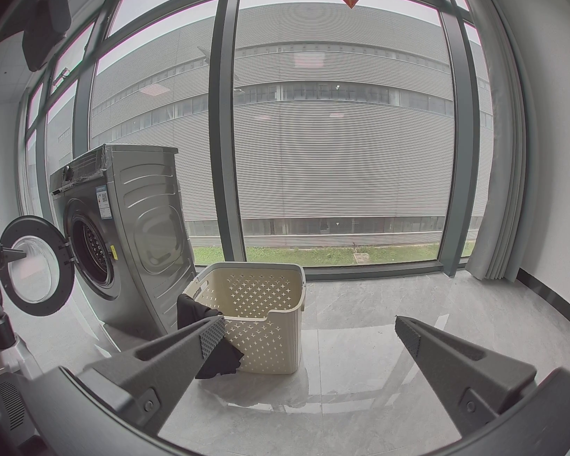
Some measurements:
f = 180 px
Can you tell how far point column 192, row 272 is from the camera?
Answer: About 917mm
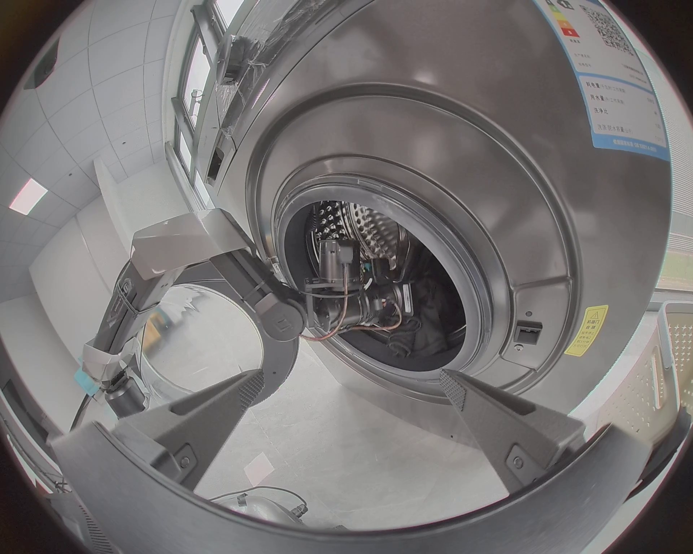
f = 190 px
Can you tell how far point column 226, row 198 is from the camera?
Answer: About 313mm
